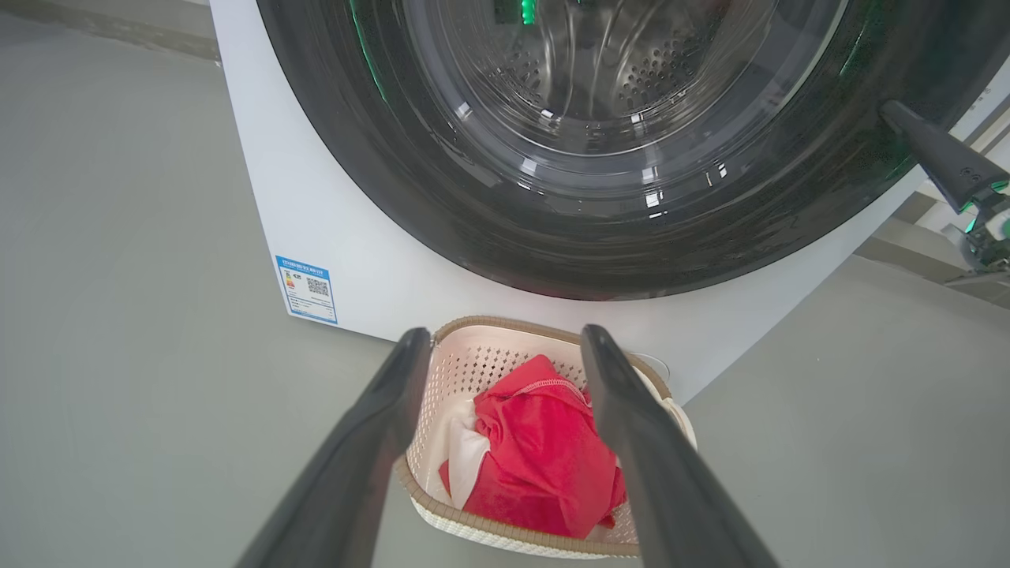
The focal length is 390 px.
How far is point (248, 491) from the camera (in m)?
0.422
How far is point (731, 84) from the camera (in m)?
0.291
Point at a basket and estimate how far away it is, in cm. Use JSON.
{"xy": [485, 345], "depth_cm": 49.5}
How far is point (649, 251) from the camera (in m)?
0.342
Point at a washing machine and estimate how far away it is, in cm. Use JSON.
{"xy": [562, 180], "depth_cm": 35.5}
